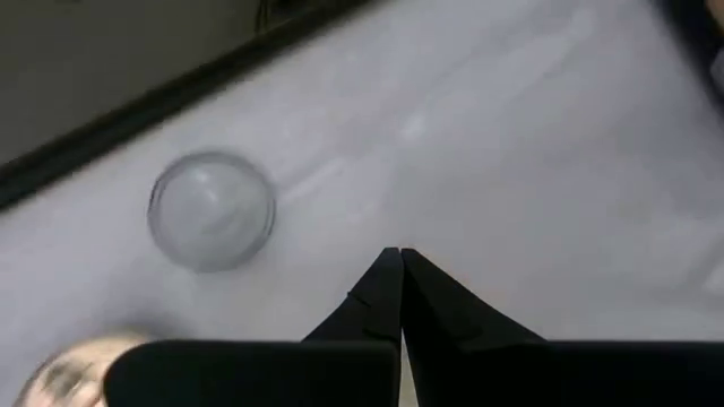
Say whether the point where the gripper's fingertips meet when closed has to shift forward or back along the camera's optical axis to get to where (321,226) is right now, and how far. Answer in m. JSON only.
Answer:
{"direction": "forward", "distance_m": 0.203}

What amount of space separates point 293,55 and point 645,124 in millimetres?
433

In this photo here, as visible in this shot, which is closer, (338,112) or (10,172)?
(10,172)

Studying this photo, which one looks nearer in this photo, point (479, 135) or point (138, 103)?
point (138, 103)

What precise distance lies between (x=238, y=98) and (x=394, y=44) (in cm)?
15.8

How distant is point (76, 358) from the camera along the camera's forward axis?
0.706ft

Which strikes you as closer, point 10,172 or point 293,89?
point 10,172

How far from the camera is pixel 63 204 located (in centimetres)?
25.6

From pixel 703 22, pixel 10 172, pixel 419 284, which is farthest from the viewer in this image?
pixel 703 22

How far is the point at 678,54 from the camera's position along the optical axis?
48.7 cm

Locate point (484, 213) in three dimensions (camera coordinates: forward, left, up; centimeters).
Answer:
(36.4, -11.9, -0.6)

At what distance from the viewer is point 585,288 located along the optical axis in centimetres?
39.2

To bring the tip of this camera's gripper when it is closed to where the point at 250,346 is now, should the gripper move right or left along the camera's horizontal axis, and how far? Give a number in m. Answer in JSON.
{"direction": "left", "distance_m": 0.021}

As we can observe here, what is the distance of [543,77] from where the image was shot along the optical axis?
409 mm

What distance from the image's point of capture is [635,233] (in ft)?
1.391

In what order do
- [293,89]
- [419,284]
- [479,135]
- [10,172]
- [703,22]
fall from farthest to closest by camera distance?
[703,22] → [479,135] → [293,89] → [10,172] → [419,284]

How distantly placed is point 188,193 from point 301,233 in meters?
0.093

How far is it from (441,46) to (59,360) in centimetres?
39.4

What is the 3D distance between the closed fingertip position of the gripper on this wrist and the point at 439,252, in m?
0.243

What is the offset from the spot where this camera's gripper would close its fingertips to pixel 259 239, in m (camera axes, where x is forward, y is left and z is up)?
(0.185, 0.095, -0.007)

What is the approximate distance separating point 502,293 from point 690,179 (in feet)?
1.065

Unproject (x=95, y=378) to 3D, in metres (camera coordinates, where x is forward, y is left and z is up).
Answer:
(0.217, 0.161, -0.103)

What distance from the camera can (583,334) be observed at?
384 mm

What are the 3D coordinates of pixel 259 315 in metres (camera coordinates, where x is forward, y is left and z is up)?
(0.289, 0.083, -0.086)

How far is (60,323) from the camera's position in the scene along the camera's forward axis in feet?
0.814

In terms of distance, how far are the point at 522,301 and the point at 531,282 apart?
0.88 inches

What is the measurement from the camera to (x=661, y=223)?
0.439m
